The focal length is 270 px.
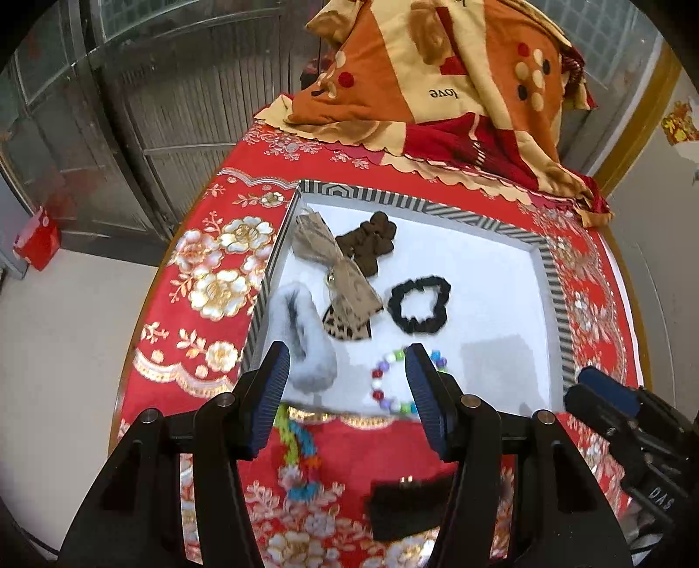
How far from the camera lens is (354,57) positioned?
34.0cm

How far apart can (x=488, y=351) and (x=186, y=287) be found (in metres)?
0.32

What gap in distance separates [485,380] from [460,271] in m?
0.13

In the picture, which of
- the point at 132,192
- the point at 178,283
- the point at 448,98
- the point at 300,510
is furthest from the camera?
the point at 132,192

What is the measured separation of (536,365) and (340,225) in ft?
0.92

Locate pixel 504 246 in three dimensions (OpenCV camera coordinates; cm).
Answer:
(21.4, -5.4, 31.6)

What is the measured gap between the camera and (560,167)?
37.2 centimetres

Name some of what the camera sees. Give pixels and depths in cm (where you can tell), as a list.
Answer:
- colourful chain (302, 446)
- brown scrunchie (371, 245): 26.7 cm
- black scrunchie (420, 306): 26.3 cm
- folded orange blanket (437, 74): 36.0 cm
- beige bow (337, 267): 24.0 cm

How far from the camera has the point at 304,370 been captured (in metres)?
0.18

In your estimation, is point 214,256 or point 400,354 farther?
point 214,256

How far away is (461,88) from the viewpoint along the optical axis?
368 mm

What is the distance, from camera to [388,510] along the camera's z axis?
6.20 inches

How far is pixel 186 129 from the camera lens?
661mm

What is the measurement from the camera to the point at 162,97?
1.754ft

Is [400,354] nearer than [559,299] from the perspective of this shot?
Yes

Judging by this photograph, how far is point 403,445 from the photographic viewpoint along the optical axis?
0.20 meters

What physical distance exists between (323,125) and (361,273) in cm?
31.3

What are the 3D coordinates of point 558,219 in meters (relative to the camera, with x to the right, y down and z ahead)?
(0.402, -0.126, 0.379)
